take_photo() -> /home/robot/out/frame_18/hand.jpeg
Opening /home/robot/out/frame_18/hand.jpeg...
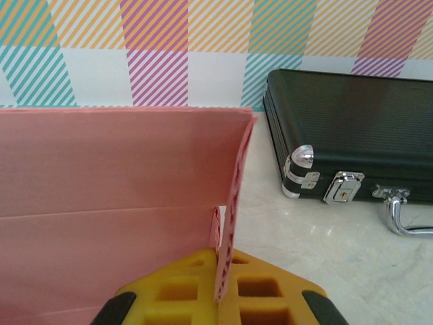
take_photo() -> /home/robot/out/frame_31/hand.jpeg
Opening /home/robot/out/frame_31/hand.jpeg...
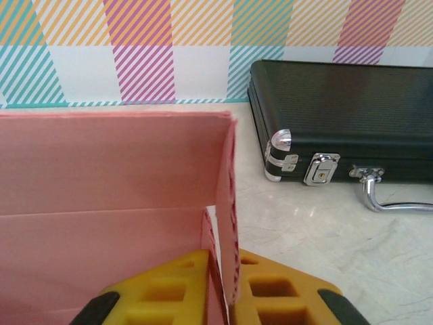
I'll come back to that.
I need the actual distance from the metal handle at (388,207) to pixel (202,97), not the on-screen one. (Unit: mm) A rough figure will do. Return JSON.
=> {"result_mm": 311}
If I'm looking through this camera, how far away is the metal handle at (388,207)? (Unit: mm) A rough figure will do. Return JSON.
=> {"result_mm": 265}
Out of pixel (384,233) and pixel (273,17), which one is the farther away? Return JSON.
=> {"result": "pixel (273,17)"}
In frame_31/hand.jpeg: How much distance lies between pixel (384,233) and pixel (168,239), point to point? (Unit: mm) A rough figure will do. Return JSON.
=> {"result_mm": 236}
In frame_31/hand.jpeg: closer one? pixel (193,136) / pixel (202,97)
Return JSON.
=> {"result": "pixel (193,136)"}
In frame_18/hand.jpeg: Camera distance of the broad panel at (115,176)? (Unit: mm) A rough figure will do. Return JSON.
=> {"result_mm": 92}
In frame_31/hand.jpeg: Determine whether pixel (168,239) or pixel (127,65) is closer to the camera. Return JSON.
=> {"result": "pixel (168,239)"}
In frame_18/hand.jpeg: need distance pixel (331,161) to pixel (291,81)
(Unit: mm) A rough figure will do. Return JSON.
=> {"result_mm": 153}
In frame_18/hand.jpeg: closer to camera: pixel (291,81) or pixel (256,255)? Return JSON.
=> {"result": "pixel (256,255)"}
